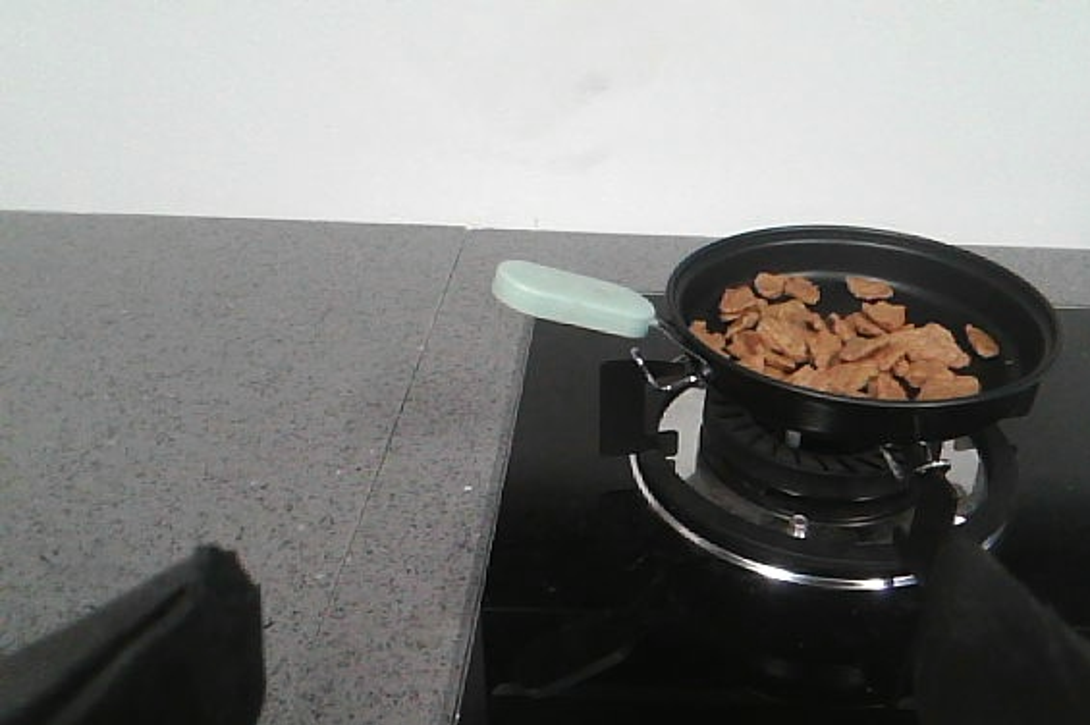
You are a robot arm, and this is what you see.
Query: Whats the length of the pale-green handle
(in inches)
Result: In real life, the pale-green handle is about 2.5 in long.
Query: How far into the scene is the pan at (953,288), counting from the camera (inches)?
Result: The depth of the pan at (953,288) is 17.5 in.
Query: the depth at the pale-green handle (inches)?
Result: The camera is separated from the pale-green handle by 13.6 in.
